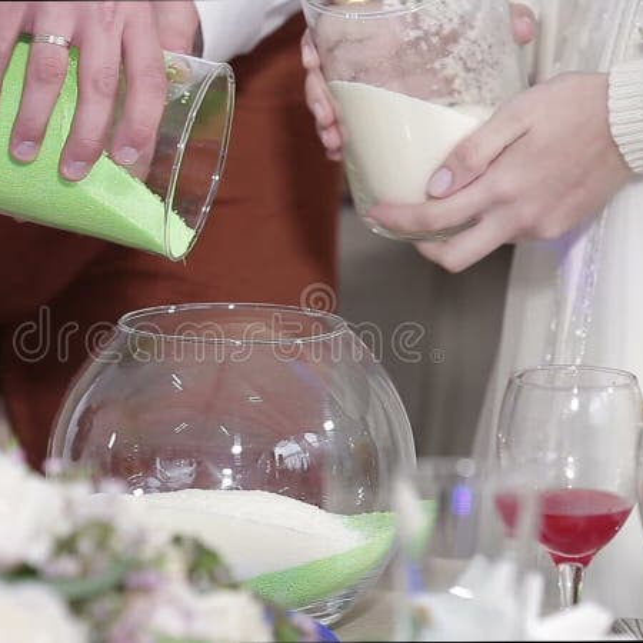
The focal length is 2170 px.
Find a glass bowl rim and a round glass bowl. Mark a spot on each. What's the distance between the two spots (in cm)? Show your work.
Glass bowl rim: pixel (312, 313), depth ≈ 153.6 cm
Round glass bowl: pixel (250, 442), depth ≈ 143.1 cm
Offset in the image plane ≈ 9.6 cm
Depth offset = 153.6 − 143.1 = 10.5 cm
Straight-line distance = √(offset in the image plane² + depth offset²) = √(9.6² + 10.5²) = 14.2 cm
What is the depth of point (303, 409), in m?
1.443
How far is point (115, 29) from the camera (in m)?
1.493
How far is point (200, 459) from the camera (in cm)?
143.0
